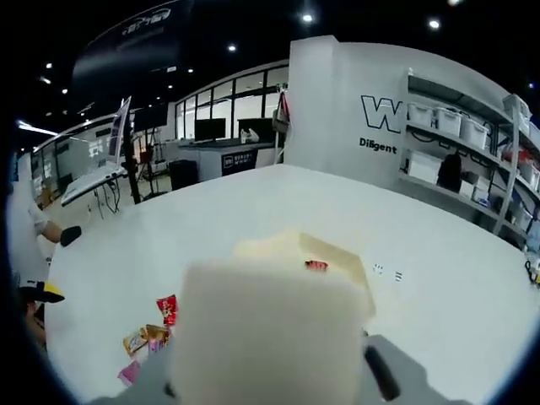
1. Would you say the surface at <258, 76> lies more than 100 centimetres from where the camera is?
yep
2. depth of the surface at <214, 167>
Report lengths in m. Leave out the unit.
2.090
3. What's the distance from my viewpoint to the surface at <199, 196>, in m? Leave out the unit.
0.555
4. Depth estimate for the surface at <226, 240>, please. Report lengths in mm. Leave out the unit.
355
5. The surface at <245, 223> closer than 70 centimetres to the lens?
yep
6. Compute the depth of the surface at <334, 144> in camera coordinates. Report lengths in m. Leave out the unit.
2.380
